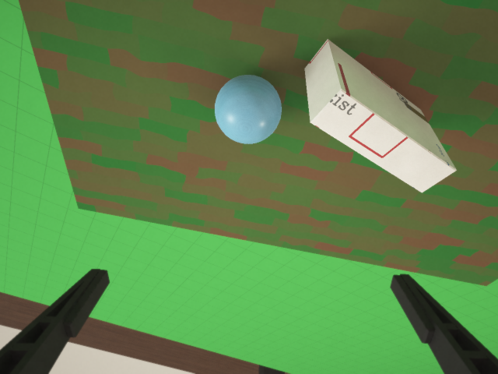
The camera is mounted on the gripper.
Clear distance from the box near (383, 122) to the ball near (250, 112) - 2.4 centimeters
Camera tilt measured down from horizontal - 45 deg
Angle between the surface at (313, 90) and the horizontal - 90 deg
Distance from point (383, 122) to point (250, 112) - 9.5 centimeters
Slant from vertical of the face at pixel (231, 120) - 64 deg
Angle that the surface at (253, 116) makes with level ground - 24 deg
